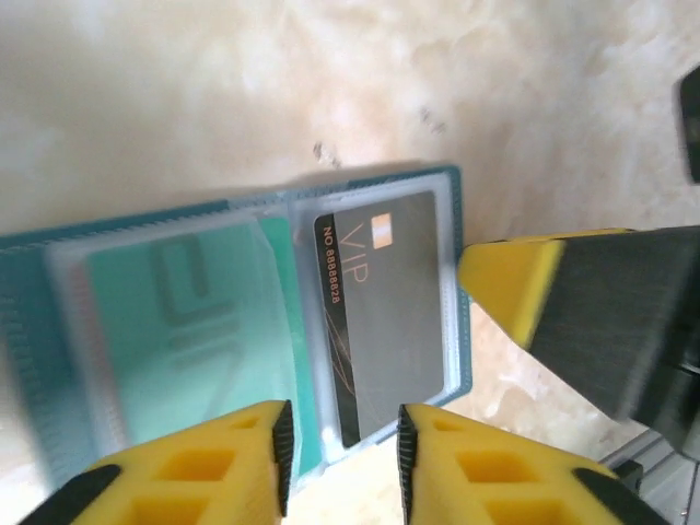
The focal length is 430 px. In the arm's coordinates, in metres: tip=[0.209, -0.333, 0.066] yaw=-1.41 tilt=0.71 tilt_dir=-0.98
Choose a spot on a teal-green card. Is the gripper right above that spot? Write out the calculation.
Teal-green card: pixel (186, 317)
Where the gripper would land: (255, 360)
Gap right in the picture ≈ -0.019 m
Gap up in the picture ≈ 0.016 m
Picture right, in the arm's axes = (cos(yaw), sin(yaw)) = (cos(-1.41), sin(-1.41)) = (0.160, -0.987)
Picture up, in the arm's axes = (-sin(yaw), cos(yaw)) = (0.987, 0.160)
Move = gap right · picture right + gap up · picture up = -0.019 · (0.160, -0.987) + 0.016 · (0.987, 0.160) = (0.013, 0.021) m
Target = tip + move = (0.209, -0.333) + (0.013, 0.021) = (0.222, -0.312) m
Length of the move = √(0.013² + 0.021²) = 0.025 m
Lined up (within 0.02 m)? 0.025 ≥ 0.02, so no
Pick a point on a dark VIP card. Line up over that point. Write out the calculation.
Dark VIP card: pixel (383, 305)
Where the gripper would land: (255, 360)
Gap right in the picture ≈ 0.050 m
Gap up in the picture ≈ 0.009 m
Picture right, in the arm's axes = (cos(yaw), sin(yaw)) = (cos(-1.41), sin(-1.41)) = (0.160, -0.987)
Picture up, in the arm's axes = (-sin(yaw), cos(yaw)) = (0.987, 0.160)
Move = gap right · picture right + gap up · picture up = 0.050 · (0.160, -0.987) + 0.009 · (0.987, 0.160) = (0.017, -0.048) m
Target = tip + move = (0.209, -0.333) + (0.017, -0.048) = (0.226, -0.381) m
Length of the move = √(0.017² + (-0.048)²) = 0.051 m
Lined up to begin with (within 0.02 m)? 0.051 ≥ 0.02, so no
